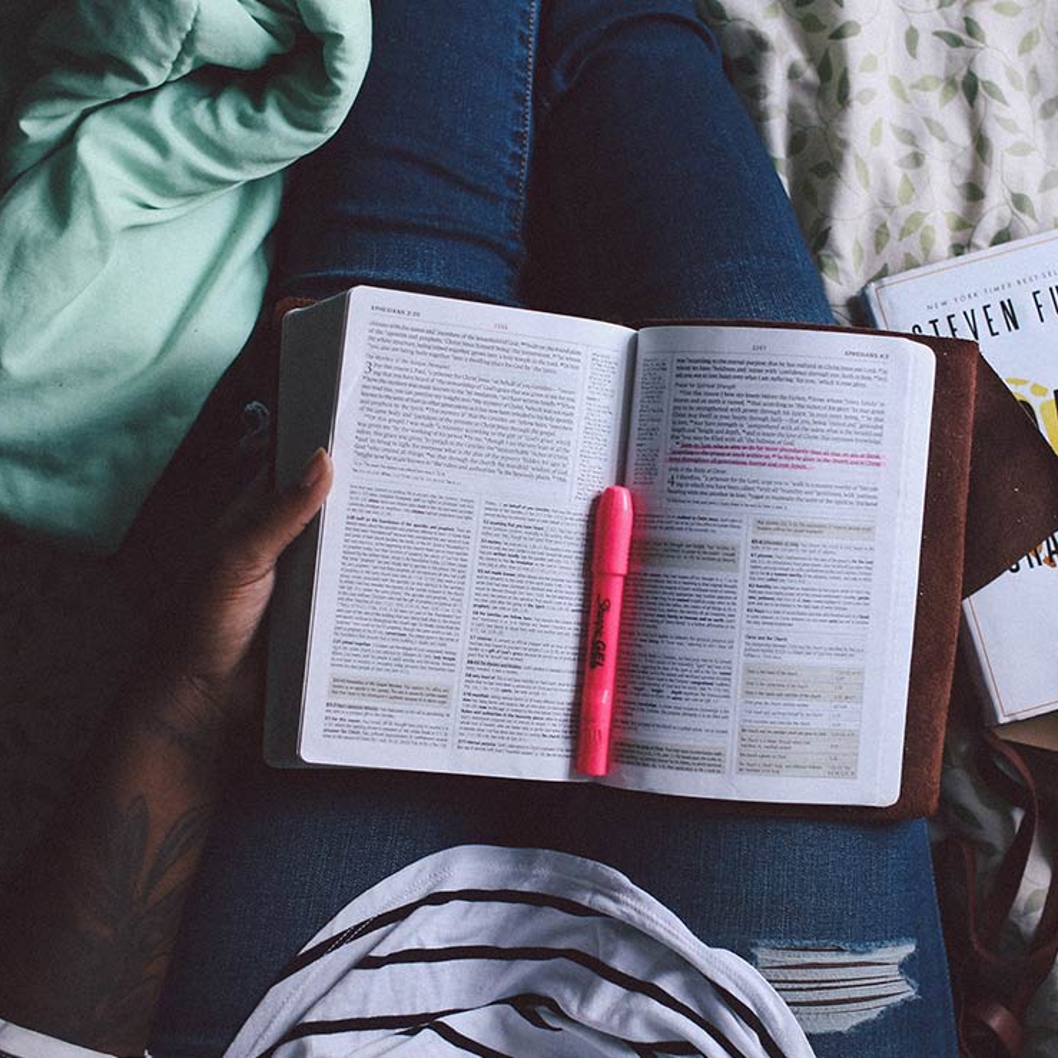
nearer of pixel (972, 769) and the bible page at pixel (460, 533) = the bible page at pixel (460, 533)
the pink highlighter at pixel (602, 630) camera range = 76.5 cm
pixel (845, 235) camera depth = 98.4 cm
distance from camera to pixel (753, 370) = 75.5 cm
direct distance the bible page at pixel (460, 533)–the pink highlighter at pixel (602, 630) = 7.8 cm
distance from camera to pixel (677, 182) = 87.3 cm
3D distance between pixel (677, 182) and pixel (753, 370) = 16.4 cm
